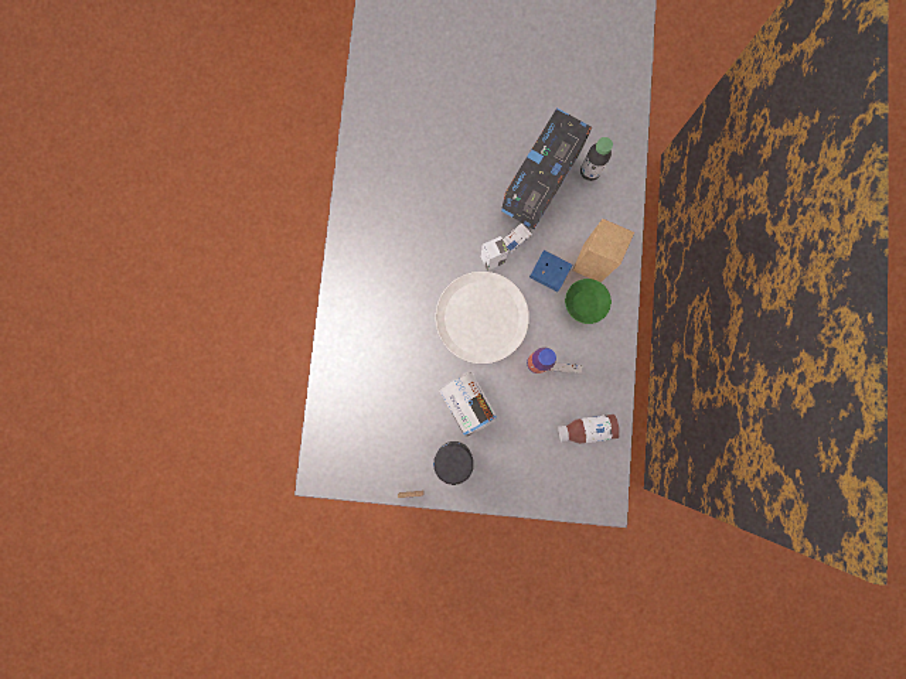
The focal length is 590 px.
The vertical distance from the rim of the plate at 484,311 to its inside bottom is 1.3cm.
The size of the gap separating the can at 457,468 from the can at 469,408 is 1.6cm.
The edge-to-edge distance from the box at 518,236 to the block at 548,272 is 4.2cm.
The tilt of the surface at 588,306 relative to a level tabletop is 1 deg.
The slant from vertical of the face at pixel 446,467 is 90 deg.
